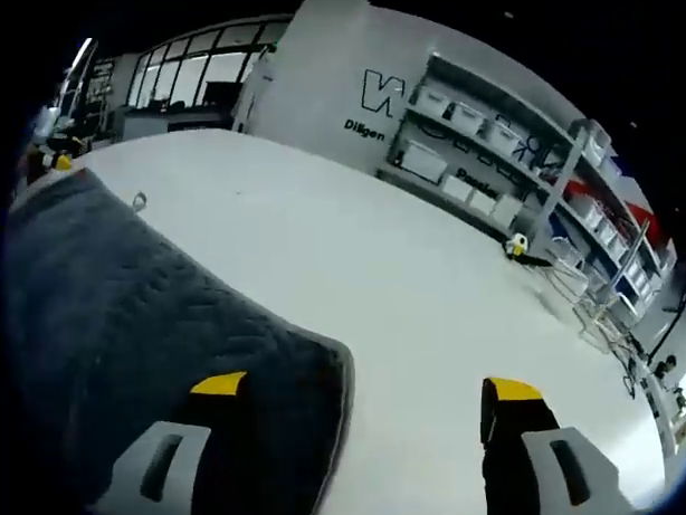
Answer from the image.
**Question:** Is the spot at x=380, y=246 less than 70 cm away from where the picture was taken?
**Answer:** yes

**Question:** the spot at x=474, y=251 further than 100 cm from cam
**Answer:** no

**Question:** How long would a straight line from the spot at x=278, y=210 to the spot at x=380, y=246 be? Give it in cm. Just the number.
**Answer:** 16.8

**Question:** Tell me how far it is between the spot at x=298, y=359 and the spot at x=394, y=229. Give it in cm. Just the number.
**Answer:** 35.1

